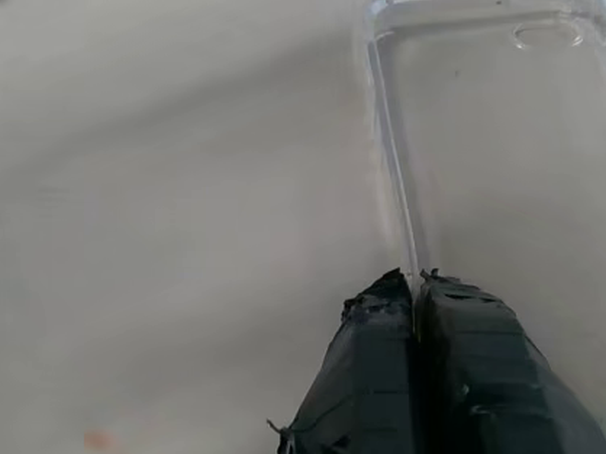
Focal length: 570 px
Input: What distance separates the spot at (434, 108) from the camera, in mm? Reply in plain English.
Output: The spot at (434, 108) appears at a camera distance of 116mm.
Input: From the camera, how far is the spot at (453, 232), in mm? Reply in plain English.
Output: The estimated depth of the spot at (453, 232) from the camera is 101mm.
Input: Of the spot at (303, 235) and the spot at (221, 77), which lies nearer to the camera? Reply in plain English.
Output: Comparing the spot at (303, 235) with the spot at (221, 77), the nearer to the camera is the spot at (303, 235).
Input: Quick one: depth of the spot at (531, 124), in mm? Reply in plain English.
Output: By my estimate, the spot at (531, 124) is 112mm from the camera.
